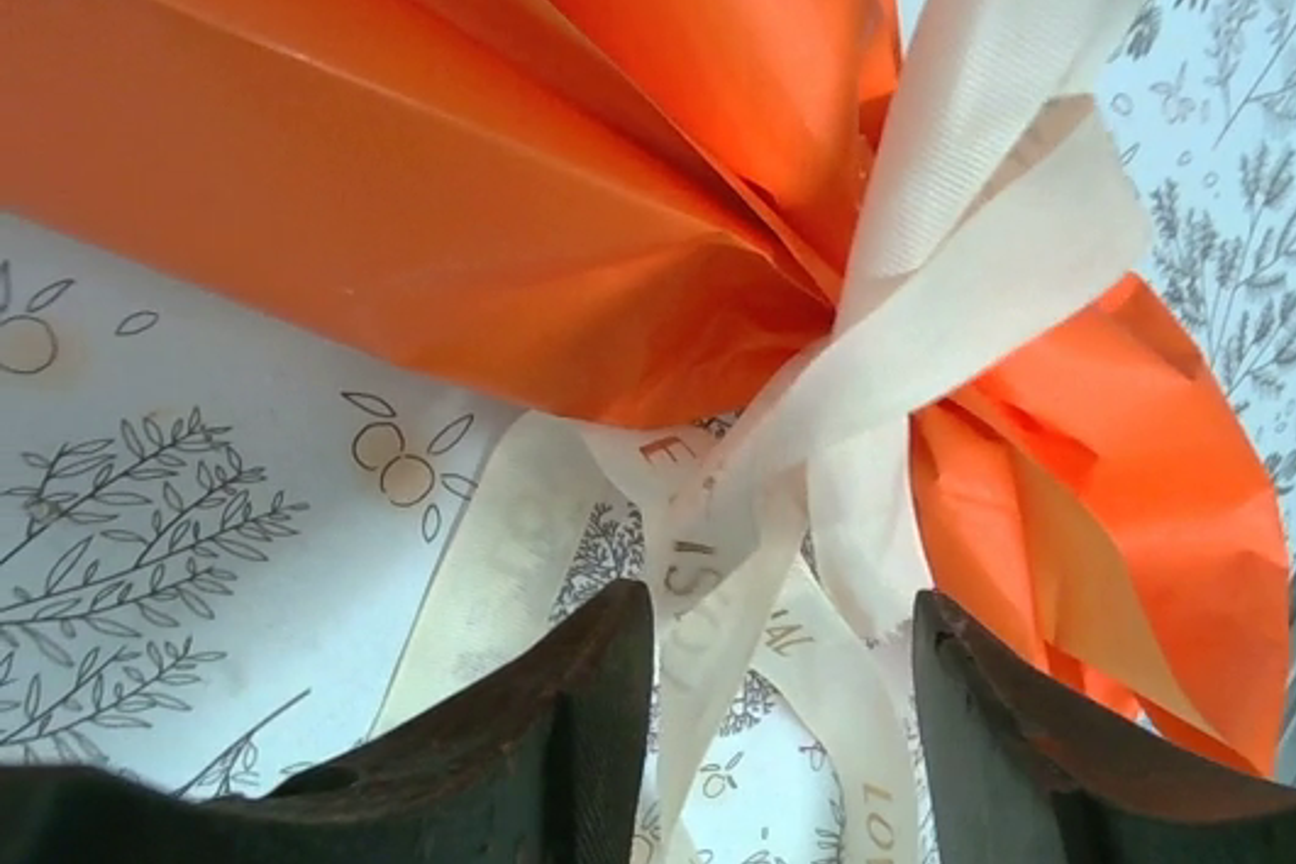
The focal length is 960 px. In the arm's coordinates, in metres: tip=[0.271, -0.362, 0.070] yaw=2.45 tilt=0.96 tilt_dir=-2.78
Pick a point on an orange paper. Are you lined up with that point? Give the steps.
Orange paper: at (528, 147)
Spot straight below the gripper: (705, 583)
Offset right in the picture ~ -0.041 m
Offset up in the picture ~ 0.064 m
Picture right, in the arm's axes = (cos(yaw), sin(yaw)) = (cos(2.45), sin(2.45)) = (-0.770, 0.638)
Picture up, in the arm's axes = (-sin(yaw), cos(yaw)) = (-0.638, -0.770)
Move = offset right * picture right + offset up * picture up = -0.041 * (-0.770, 0.638) + 0.064 * (-0.638, -0.770) = (-0.009, -0.075) m
Target = tip + move = (0.271, -0.362) + (-0.009, -0.075) = (0.262, -0.437) m
Length of the move = sqrt((-0.009)**2 + (-0.075)**2) = 0.076 m
Lined up (within 0.02 m)? 0.076 >= 0.02, so no
